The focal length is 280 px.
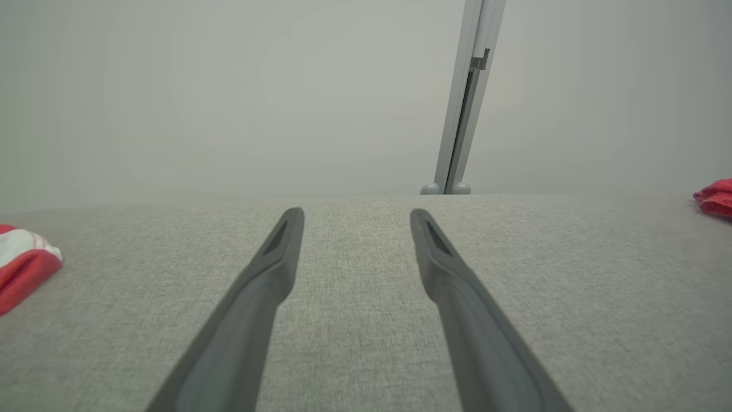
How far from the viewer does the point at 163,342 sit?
0.133m

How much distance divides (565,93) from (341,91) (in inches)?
17.17

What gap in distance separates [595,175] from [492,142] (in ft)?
0.934

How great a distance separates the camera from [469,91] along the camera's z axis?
0.534m

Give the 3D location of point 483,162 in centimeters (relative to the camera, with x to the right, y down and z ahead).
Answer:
(25.3, -7.8, 59.7)

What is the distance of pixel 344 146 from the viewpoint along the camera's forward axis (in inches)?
21.35

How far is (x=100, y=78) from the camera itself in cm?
44.0

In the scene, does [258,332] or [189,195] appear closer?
[258,332]

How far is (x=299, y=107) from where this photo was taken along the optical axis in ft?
1.634

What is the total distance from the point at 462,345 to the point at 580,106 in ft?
2.218

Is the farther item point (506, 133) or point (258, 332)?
point (506, 133)

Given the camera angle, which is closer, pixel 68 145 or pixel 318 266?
pixel 318 266

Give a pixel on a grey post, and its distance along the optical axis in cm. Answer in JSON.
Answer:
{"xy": [465, 114], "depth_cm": 55.2}

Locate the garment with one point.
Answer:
(715, 198)

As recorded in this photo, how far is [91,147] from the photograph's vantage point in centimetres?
49.1

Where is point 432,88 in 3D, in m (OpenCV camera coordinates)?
(0.123, -0.201, 0.509)

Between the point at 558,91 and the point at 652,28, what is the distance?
0.662 ft

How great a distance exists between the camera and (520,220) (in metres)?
0.248

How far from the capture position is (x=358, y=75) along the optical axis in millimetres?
483
